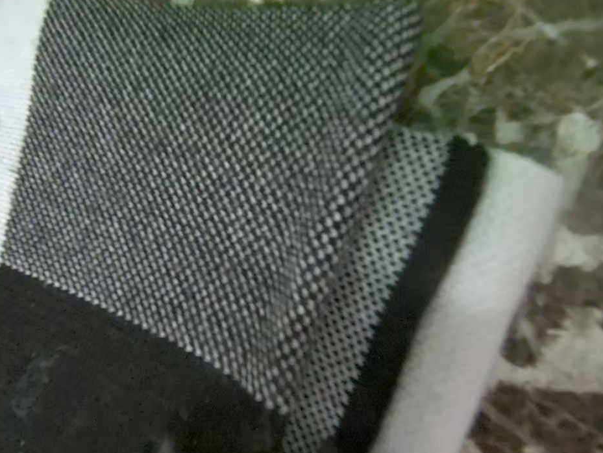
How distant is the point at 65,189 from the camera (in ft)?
0.339

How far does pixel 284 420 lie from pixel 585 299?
6.5 centimetres

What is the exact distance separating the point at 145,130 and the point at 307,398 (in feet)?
0.219

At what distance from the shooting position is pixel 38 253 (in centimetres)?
10.4

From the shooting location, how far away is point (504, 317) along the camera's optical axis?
91 mm

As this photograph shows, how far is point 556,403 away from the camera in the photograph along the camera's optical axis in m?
0.098

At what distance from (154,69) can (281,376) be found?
0.238ft

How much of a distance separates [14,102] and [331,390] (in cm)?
10.7

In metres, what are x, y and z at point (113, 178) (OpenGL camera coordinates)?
(-0.046, 0.011, -0.101)

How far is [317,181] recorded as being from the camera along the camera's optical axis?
0.089 metres

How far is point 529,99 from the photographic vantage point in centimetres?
10.4

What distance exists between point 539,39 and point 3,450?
0.157 m

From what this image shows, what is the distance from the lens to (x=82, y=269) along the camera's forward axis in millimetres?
101

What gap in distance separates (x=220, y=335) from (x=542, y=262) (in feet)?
0.228

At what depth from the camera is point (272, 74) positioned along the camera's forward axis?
95 mm

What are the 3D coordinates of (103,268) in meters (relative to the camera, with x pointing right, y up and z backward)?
(-0.048, -0.009, -0.099)

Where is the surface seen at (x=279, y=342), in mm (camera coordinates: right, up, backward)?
(-5, -21, -87)

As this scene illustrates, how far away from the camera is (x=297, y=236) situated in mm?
89
